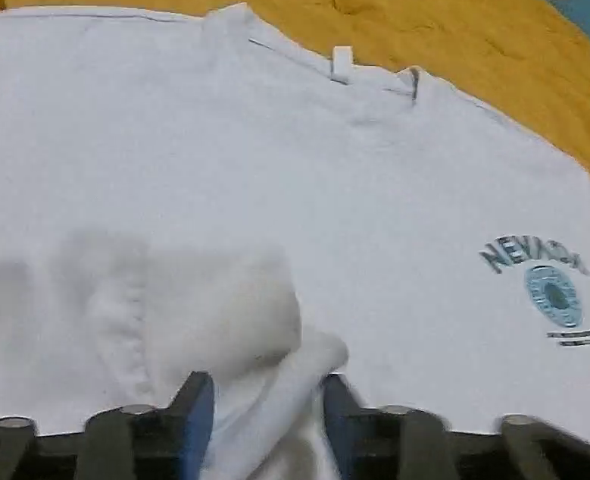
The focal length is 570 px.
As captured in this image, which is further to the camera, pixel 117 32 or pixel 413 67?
pixel 413 67

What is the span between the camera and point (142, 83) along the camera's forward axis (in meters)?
0.285

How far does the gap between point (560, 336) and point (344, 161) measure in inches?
6.31

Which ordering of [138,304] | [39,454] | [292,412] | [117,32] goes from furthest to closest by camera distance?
[117,32] > [138,304] > [292,412] > [39,454]

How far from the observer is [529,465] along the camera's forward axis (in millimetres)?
79

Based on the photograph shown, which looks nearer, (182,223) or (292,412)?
(292,412)

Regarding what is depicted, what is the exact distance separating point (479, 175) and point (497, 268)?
9.2 centimetres

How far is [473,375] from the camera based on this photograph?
9.55 inches

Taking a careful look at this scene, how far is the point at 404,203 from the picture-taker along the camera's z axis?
0.314 metres

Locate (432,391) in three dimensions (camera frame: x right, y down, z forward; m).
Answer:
(0.059, 0.064, 0.227)

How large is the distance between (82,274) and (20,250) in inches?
1.00

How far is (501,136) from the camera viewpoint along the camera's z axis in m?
0.440

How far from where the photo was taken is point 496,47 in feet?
2.024

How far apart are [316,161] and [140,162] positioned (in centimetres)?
10.0

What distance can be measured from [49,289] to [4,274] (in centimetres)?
1.7

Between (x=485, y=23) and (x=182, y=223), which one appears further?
(x=485, y=23)

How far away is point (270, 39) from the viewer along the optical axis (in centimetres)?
37.8

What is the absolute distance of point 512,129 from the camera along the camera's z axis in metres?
0.457

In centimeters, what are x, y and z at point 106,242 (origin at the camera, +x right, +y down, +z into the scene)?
(-7.1, 0.1, 20.5)

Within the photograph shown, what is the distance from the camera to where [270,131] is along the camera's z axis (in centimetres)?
30.4

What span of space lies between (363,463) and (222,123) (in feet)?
0.730

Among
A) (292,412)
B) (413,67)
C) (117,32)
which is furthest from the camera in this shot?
(413,67)

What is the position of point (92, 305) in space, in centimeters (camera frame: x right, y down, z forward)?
(-7.0, 2.2, 18.4)
